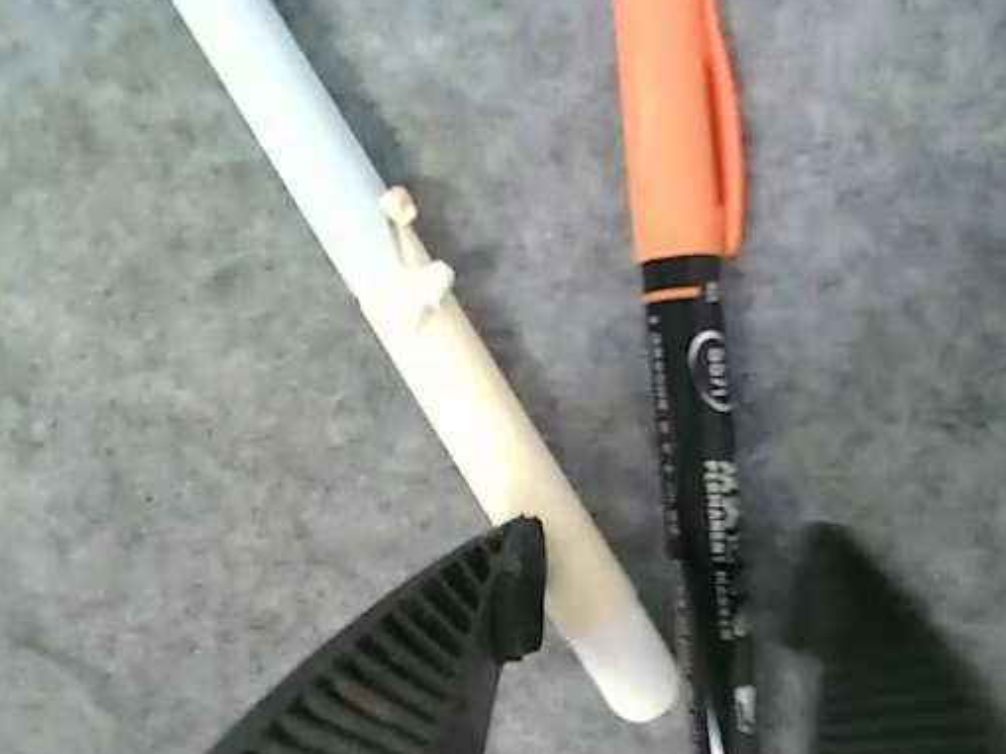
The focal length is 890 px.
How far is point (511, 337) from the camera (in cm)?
13.3
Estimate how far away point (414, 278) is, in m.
0.124
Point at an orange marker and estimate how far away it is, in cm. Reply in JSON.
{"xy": [688, 321], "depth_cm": 12.1}
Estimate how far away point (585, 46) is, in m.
0.132
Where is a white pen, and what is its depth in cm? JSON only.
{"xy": [391, 272], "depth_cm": 12.5}
